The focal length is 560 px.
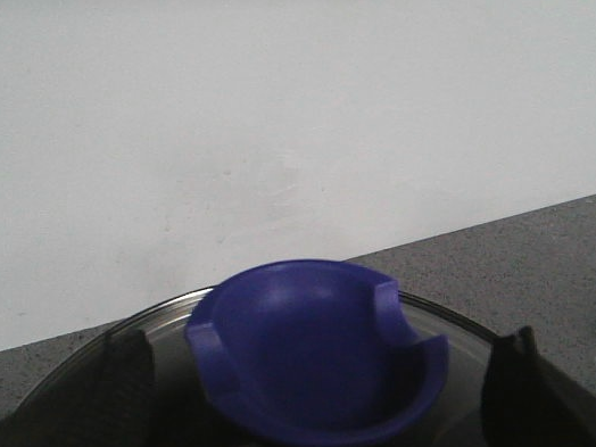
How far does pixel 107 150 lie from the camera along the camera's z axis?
35.9 centimetres

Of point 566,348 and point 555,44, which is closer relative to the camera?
point 566,348

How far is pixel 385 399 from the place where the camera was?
12.7 cm

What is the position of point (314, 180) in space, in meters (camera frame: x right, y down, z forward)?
(0.013, -0.034, 0.436)

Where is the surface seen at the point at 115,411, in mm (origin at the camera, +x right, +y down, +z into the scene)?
(-29, 30, 91)

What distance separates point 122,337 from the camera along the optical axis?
0.104m

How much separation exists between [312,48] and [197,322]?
0.295 m

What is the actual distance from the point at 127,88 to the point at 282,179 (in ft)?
0.424

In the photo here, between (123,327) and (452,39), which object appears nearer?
(123,327)

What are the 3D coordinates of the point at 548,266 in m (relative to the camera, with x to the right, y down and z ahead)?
(0.218, 0.037, 0.481)

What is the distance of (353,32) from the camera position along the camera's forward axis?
0.394 m

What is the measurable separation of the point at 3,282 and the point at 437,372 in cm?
33.5

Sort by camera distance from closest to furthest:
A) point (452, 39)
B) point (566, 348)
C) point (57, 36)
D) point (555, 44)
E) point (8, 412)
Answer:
1. point (57, 36)
2. point (8, 412)
3. point (566, 348)
4. point (452, 39)
5. point (555, 44)

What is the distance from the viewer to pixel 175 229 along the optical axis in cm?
40.7

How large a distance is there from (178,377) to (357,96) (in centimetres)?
27.6

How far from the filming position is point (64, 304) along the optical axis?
0.398 metres

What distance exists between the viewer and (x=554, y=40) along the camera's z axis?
468 mm

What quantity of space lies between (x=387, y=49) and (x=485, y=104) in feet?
0.375

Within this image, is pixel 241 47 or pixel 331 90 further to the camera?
pixel 331 90

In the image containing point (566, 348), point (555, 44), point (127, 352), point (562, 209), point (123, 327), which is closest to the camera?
point (127, 352)

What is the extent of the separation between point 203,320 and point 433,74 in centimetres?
36.3

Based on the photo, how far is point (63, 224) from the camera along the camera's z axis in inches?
14.59

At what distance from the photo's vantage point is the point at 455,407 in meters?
0.217
